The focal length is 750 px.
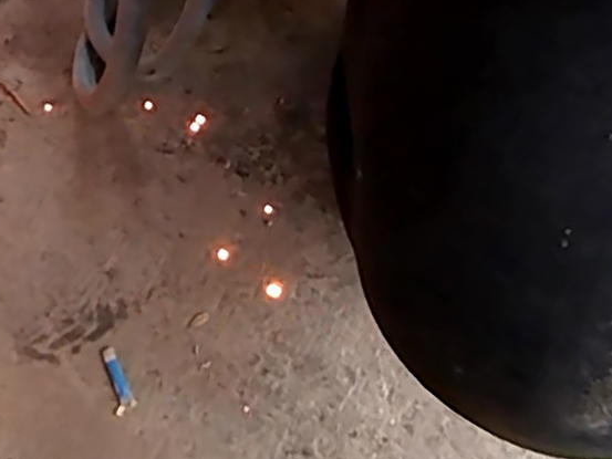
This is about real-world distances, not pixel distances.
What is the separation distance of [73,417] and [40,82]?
0.293 meters

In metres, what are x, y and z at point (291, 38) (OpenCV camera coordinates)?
(-0.012, -0.164, 0.638)

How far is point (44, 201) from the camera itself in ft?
1.844

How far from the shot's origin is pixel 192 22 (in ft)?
1.458

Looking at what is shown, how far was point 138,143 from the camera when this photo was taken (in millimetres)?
584

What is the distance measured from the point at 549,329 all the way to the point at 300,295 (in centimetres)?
39.8

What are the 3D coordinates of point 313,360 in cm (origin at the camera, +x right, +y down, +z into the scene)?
(0.5, 8.5, 49.1)

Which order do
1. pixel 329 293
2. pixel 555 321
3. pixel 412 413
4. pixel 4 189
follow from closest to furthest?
1. pixel 555 321
2. pixel 412 413
3. pixel 329 293
4. pixel 4 189

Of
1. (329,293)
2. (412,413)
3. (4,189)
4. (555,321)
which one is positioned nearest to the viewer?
(555,321)

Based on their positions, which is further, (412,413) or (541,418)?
(412,413)

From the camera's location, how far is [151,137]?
587 mm

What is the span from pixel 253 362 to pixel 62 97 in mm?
284

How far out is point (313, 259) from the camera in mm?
529

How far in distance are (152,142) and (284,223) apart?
0.424 feet

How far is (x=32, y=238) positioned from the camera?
0.546 metres

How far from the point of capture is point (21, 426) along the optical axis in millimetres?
475

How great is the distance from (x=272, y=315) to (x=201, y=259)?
6.9 centimetres

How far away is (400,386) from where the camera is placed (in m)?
0.478

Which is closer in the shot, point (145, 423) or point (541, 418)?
point (541, 418)

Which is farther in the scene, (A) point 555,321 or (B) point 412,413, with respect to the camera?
(B) point 412,413

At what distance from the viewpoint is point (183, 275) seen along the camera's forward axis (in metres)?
0.528

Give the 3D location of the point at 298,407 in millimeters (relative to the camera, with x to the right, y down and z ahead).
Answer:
(-5, 112, 474)
